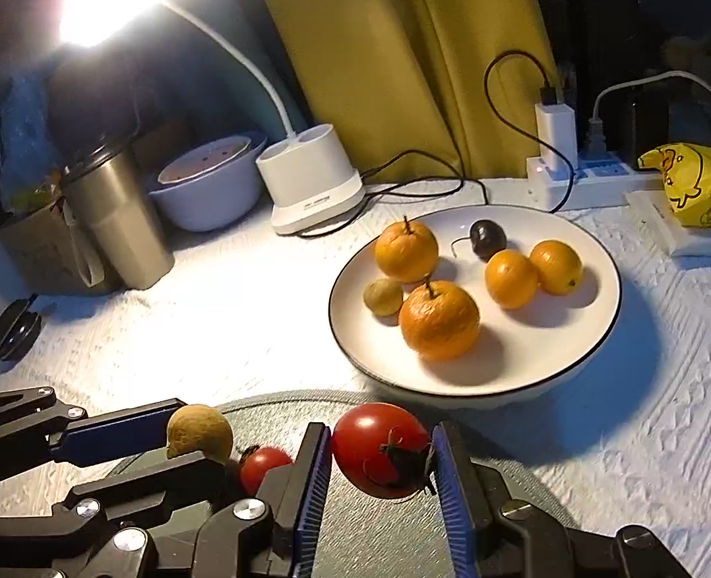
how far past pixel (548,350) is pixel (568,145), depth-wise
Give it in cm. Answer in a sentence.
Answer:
The offset in depth of pixel (568,145) relative to pixel (548,350) is 10.2 centimeters.
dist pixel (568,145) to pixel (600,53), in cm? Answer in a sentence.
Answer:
The direct distance between pixel (568,145) and pixel (600,53) works out to 12.3 centimeters.
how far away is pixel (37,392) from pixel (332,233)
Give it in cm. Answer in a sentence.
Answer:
From pixel (332,233) to pixel (37,392) it is 29.7 centimeters.
